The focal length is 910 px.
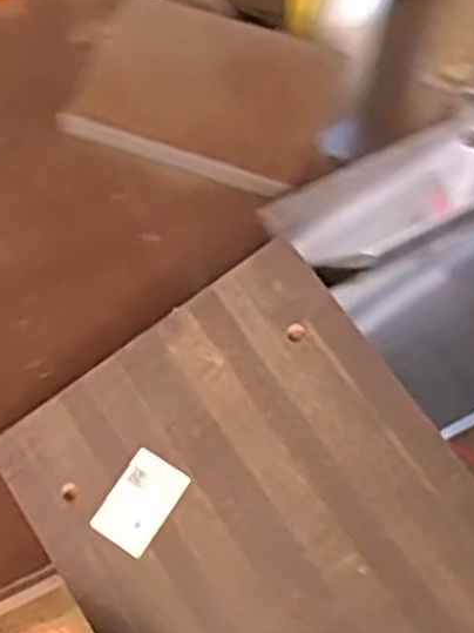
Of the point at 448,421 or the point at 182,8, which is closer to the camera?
the point at 448,421

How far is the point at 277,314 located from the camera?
597 millimetres

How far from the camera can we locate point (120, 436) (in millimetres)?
581

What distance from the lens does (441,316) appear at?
66.7cm

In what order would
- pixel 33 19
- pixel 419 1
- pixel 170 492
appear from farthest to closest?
pixel 419 1, pixel 33 19, pixel 170 492

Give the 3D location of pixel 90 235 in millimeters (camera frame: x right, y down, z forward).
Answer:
(-110, -59, 705)

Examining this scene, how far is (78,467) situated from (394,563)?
0.683 feet

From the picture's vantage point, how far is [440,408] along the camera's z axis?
66.5 centimetres

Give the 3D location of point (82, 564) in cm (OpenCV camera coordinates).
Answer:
(-9.7, 15.4, 55.3)

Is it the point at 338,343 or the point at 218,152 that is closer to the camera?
the point at 338,343

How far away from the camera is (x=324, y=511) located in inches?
21.19

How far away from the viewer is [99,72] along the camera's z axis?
0.780 meters

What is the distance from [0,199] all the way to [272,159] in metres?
0.211

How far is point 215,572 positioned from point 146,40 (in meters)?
0.454

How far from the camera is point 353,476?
544 millimetres

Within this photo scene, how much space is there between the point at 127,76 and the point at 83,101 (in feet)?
0.136

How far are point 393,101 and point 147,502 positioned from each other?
2.868 feet

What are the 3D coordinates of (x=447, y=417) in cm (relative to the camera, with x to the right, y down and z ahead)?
(15.2, 7.4, 66.2)

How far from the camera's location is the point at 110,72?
77.9 cm

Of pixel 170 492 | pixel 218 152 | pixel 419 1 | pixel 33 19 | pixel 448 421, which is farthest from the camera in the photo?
pixel 419 1

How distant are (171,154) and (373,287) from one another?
189mm

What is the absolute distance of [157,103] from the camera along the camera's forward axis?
0.756 m

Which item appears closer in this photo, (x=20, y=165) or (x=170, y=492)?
(x=170, y=492)
